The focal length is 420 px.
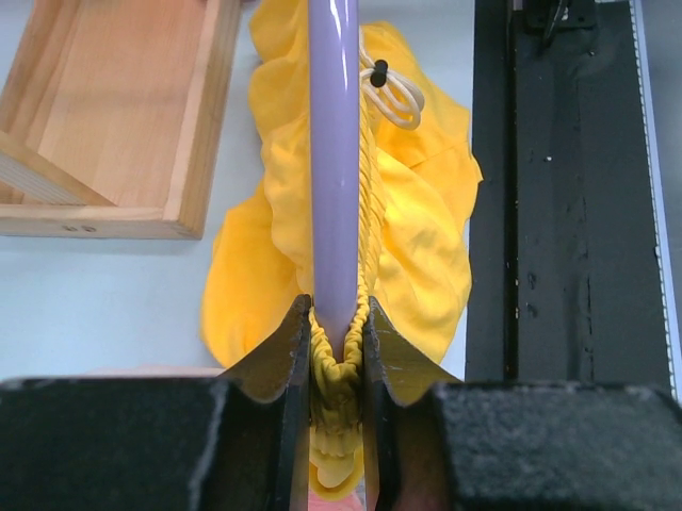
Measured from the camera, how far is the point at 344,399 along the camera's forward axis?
111 mm

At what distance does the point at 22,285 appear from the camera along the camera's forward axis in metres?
0.437

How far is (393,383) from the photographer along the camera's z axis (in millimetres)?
76

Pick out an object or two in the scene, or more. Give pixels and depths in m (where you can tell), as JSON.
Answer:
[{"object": "shorts", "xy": [426, 245], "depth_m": 0.230}, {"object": "lilac bar", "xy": [334, 160], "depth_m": 0.111}, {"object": "white drawstring", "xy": [389, 96]}]

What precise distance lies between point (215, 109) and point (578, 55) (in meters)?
0.387

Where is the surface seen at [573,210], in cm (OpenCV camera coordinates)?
(21.4, -4.5, 38.6)

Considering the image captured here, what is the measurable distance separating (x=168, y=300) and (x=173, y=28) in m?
0.346

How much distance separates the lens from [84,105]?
0.493 meters

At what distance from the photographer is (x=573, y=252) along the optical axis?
1.227ft

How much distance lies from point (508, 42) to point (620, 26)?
110 millimetres

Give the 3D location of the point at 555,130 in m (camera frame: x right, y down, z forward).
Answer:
(0.210, -0.128, 0.412)

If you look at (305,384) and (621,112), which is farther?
(621,112)

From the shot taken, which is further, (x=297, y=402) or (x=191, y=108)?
(x=191, y=108)

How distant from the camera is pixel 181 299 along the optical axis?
410mm

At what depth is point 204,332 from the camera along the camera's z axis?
35.2 cm

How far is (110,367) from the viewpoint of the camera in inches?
15.70

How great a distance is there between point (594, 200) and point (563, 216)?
0.033m

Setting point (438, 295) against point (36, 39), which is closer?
point (438, 295)
